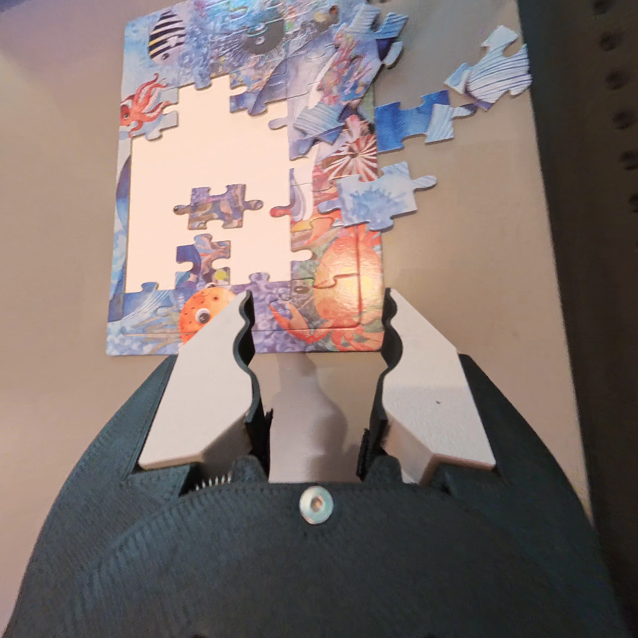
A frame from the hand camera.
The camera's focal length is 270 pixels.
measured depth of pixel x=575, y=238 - 141 millimetres.
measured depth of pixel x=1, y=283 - 248 millimetres.
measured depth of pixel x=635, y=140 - 130 millimetres.
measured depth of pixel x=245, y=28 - 213 millimetres.
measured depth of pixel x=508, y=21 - 169 millimetres.
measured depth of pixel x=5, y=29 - 286 millimetres.
